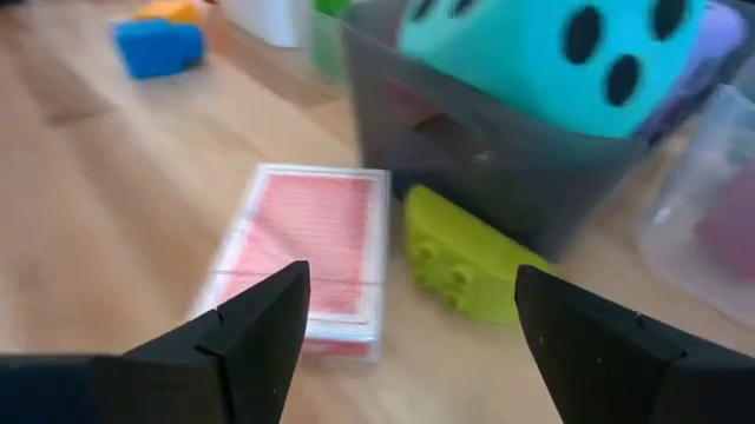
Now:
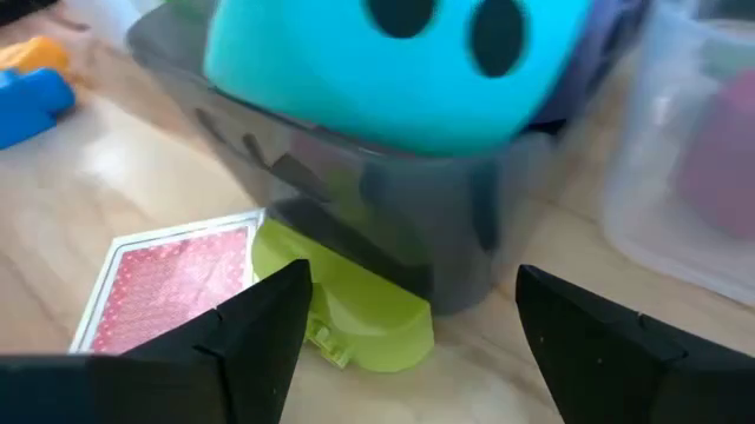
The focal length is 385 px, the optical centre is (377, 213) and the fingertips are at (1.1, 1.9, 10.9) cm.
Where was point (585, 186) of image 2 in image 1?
[626, 220]
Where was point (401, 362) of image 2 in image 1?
[506, 314]
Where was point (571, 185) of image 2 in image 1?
[615, 217]
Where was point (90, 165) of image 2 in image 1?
[213, 107]
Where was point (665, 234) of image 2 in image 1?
[687, 266]
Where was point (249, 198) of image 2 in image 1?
[360, 158]
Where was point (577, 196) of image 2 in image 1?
[618, 226]
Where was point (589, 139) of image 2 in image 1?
[634, 188]
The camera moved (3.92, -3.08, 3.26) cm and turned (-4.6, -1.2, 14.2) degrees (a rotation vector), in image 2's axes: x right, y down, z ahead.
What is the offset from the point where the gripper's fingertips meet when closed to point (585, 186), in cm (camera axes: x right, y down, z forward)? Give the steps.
In image 1: (626, 220)
Lens distortion: small
With the camera's turn undone = (626, 220) rotated by (4.6, 1.2, -14.2) degrees = (630, 125)
Shift in y = 125 - 186 = -61 px
Pixels from centre = 125 - 213 = -88 px
Depth = (focal length · move down - pixels from centre · move ahead) / shift = (385 · (-3.08) - (-88) · 3.26) / (-61) = (-1185.8 - (-286.88)) / (-61) = -898.92 / (-61) = 14.7 cm
Right of the camera = (x - centre x) · depth / focal length = (585 - 377) · 14.7 / 385 = 7.9 cm
Down from the camera = (y - centre y) · depth / focal length = (186 - 213) · 14.7 / 385 = -1.0 cm
From the fingertips = (right, down, depth) - fingertips = (7.9, -1.0, 14.7) - (1.1, 1.9, 10.9) = (6.8, -2.9, 3.8) cm
Would the fingertips close on that exact spot? no
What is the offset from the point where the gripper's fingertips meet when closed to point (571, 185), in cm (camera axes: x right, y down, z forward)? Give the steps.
In image 1: (615, 217)
Lens distortion: small
With the camera's turn undone = (615, 217) rotated by (4.6, 1.2, -14.2) degrees = (618, 125)
Shift in y = 125 - 185 = -60 px
Pixels from centre = 125 - 213 = -88 px
Depth = (focal length · move down - pixels from centre · move ahead) / shift = (385 · (-3.08) - (-88) · 3.26) / (-60) = (-1185.8 - (-286.88)) / (-60) = -898.92 / (-60) = 15.0 cm
Right of the camera = (x - centre x) · depth / focal length = (571 - 377) · 15.0 / 385 = 7.6 cm
Down from the camera = (y - centre y) · depth / focal length = (185 - 213) · 15.0 / 385 = -1.1 cm
From the fingertips = (right, down, depth) - fingertips = (7.6, -1.1, 15.0) - (1.1, 1.9, 10.9) = (6.5, -3.0, 4.1) cm
Would the fingertips close on that exact spot? no
